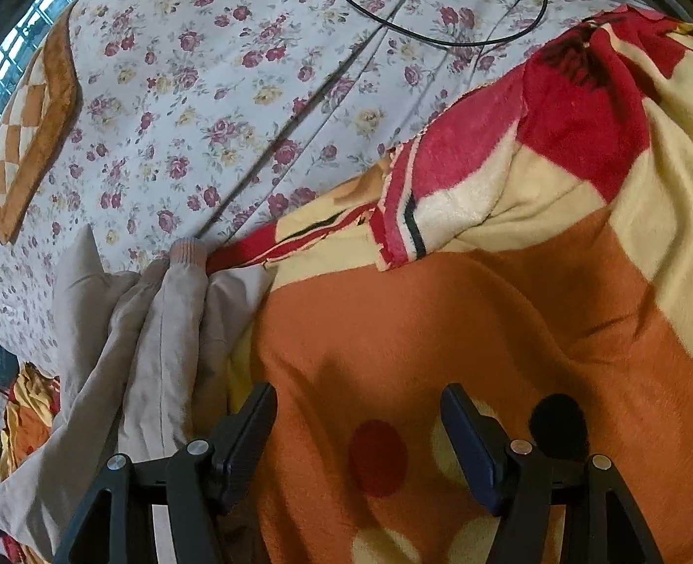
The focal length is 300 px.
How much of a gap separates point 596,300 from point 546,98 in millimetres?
115

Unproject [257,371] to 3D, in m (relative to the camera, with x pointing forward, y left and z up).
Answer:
(0.177, 0.055, -0.055)

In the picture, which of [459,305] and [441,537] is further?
[459,305]

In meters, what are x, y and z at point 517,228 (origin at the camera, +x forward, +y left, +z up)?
(0.156, -0.099, 0.033)

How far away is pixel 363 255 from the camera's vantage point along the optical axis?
0.21 m

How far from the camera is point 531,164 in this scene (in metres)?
0.14

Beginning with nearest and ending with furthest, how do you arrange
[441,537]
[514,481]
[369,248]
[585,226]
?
[514,481] < [441,537] < [585,226] < [369,248]

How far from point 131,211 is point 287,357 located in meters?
0.29

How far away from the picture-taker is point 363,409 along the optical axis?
0.429 ft

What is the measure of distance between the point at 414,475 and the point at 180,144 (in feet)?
1.15

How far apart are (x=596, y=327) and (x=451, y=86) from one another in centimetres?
24.3

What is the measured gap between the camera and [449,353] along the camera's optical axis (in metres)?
0.13

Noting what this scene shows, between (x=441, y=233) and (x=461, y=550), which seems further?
(x=441, y=233)

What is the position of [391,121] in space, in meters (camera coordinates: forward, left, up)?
(0.251, -0.040, 0.149)

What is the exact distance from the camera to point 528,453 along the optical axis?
0.06 metres

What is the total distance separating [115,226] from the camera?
0.993 feet

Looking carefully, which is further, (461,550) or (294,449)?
(294,449)

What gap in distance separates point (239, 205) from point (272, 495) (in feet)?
0.84

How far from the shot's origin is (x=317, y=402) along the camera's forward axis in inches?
5.60

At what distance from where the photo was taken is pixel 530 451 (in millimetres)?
63

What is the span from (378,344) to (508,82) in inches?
7.09

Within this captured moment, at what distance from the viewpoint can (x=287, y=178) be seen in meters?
0.28

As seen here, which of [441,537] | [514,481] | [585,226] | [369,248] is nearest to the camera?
[514,481]
